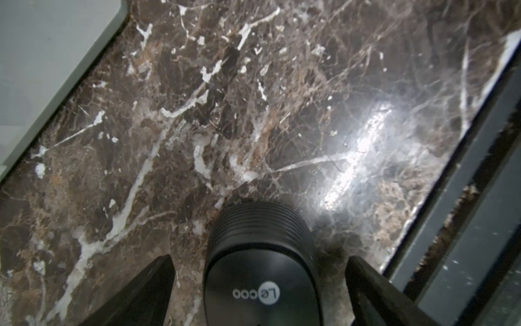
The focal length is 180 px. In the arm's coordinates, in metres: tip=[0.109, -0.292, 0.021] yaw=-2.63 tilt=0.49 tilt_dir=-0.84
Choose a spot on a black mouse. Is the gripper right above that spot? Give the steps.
Black mouse: pixel (262, 271)
Spot straight below the gripper: (258, 266)
Error right in the image: about 0.004 m
Error up in the image: about 0.007 m (as if seen from straight overhead; perspective puts the point's pixel below the landing spot)
Image right, in the arm's axes = (cos(yaw), sin(yaw)) = (cos(-2.63), sin(-2.63)) = (-0.872, -0.490)
Image up, in the arm's axes = (-sin(yaw), cos(yaw)) = (0.490, -0.872)
Move = error right * image right + error up * image up = 0.004 * (-0.872, -0.490) + 0.007 * (0.490, -0.872) = (0.000, -0.008) m
New position = tip + move = (0.109, -0.292) + (0.000, -0.008) = (0.109, -0.300) m
Length of the move = sqrt(0.000^2 + (-0.008)^2) = 0.008 m
Lined up (within 0.02 m)? 0.008 < 0.02, so yes
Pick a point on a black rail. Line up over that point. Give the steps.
Black rail: pixel (465, 226)
Spot straight below the gripper: (258, 266)
Error right in the image: about 0.108 m
Error up in the image: about 0.019 m
Image right, in the arm's axes = (cos(yaw), sin(yaw)) = (cos(-2.63), sin(-2.63)) = (-0.872, -0.490)
Image up, in the arm's axes = (-sin(yaw), cos(yaw)) = (0.490, -0.872)
Move = error right * image right + error up * image up = 0.108 * (-0.872, -0.490) + 0.019 * (0.490, -0.872) = (-0.085, -0.069) m
New position = tip + move = (0.109, -0.292) + (-0.085, -0.069) = (0.024, -0.361) m
Length of the move = sqrt((-0.085)^2 + (-0.069)^2) = 0.109 m
Already lined up (within 0.02 m)? 0.109 >= 0.02, so no
